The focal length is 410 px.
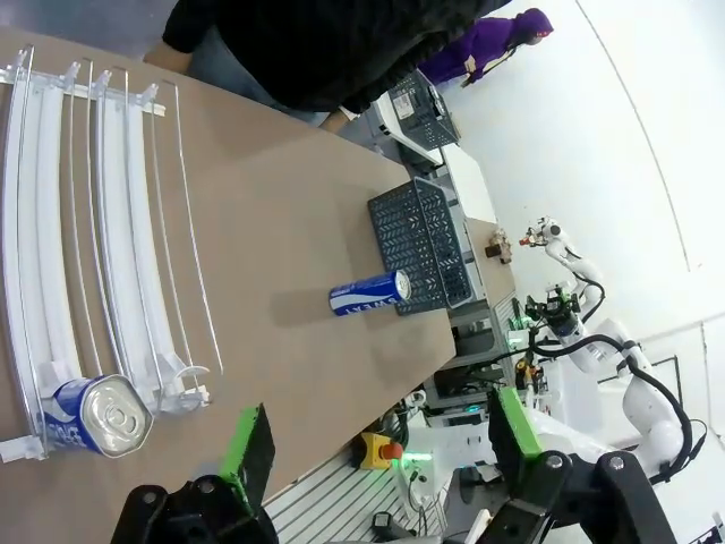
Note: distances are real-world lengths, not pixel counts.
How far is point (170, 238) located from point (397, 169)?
2.690 ft

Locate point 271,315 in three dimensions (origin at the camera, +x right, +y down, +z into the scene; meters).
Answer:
(-0.128, 0.052, 0.567)

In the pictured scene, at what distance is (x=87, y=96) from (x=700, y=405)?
14.674 feet

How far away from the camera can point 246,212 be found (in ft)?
1.892

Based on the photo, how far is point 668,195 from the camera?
2873 mm

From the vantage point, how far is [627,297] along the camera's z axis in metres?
3.165

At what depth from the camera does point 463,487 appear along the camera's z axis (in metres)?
2.841

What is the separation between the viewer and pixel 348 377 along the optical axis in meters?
0.688

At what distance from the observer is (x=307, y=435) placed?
1.839ft

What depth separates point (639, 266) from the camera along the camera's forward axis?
3083 millimetres

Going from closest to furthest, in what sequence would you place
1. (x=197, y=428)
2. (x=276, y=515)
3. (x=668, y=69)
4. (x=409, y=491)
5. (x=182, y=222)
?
(x=197, y=428) → (x=182, y=222) → (x=276, y=515) → (x=409, y=491) → (x=668, y=69)

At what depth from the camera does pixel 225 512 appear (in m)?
0.086

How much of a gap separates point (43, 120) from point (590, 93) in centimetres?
401.7

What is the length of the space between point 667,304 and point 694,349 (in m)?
0.525

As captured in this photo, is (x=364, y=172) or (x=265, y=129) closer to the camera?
(x=265, y=129)

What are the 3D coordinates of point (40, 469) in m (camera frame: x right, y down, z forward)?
(-0.278, 0.164, 0.248)

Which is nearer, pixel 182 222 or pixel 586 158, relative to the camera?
pixel 182 222

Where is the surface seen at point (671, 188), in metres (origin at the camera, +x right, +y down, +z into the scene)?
(2.723, -0.795, 2.857)

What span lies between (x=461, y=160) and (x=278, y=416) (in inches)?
103.11

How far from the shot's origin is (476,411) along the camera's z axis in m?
2.663

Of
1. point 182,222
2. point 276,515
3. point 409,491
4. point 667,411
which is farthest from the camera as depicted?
point 409,491

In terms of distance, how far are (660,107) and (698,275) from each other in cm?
155.4

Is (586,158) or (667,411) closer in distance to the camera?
(667,411)
